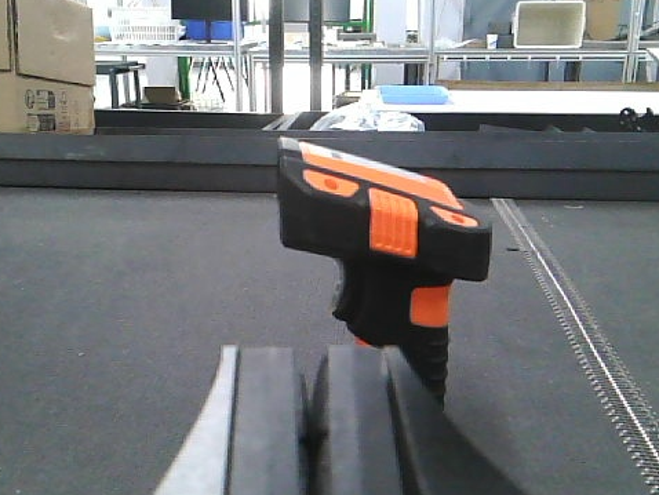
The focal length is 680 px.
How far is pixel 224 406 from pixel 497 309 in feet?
1.653

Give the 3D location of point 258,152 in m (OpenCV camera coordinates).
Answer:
(-0.098, -0.130, 0.923)

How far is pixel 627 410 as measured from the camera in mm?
441

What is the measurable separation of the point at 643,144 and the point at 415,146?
0.930 feet

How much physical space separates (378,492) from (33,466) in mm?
353

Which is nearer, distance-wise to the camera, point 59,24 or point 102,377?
point 102,377

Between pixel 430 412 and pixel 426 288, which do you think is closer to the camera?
pixel 430 412

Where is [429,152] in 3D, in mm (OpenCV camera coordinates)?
(132, -126, 900)

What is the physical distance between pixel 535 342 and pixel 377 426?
456mm

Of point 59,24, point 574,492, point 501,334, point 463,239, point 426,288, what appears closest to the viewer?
point 463,239

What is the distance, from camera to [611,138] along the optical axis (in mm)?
887

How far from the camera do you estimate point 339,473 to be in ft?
0.288

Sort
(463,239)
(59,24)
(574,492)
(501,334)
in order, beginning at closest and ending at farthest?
1. (463,239)
2. (574,492)
3. (501,334)
4. (59,24)

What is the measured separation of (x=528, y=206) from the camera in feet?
2.857

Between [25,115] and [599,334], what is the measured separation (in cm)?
83.2

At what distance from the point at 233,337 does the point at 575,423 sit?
0.249m

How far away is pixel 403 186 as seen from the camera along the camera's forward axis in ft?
0.960

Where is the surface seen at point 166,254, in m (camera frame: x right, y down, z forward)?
(-0.170, 0.007, 0.705)

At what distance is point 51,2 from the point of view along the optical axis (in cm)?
103.1

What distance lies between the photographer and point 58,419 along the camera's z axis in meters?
0.424

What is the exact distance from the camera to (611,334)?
53.8cm

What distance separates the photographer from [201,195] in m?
0.926

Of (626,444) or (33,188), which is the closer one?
(626,444)
